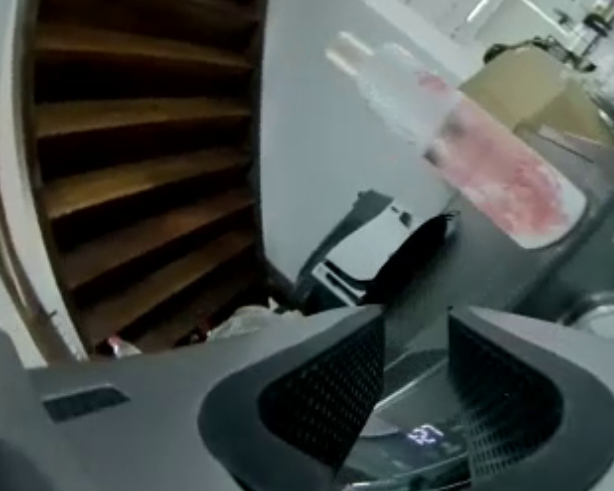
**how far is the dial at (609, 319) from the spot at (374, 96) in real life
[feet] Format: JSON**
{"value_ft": 0.7}

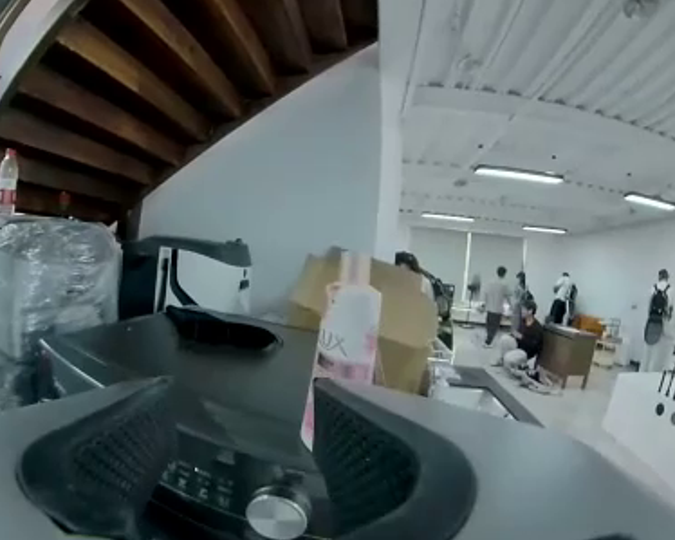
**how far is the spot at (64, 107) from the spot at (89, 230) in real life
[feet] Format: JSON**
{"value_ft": 2.3}

